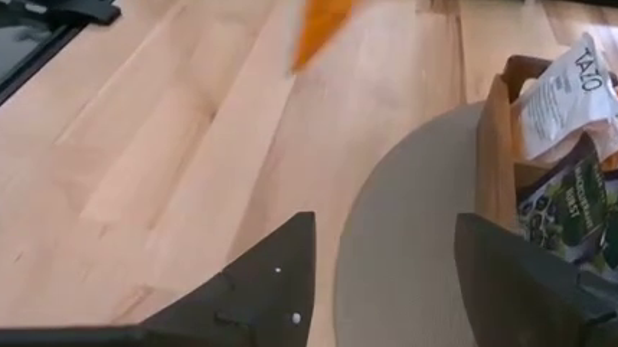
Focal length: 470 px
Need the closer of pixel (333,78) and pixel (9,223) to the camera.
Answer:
Pixel (9,223)
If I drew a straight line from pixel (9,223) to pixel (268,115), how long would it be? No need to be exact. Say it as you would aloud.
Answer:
Seventeen centimetres
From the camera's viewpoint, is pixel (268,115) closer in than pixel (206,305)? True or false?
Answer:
False
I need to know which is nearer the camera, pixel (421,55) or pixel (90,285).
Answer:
Pixel (90,285)
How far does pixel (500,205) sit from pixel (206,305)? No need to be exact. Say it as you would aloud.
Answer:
Twenty centimetres
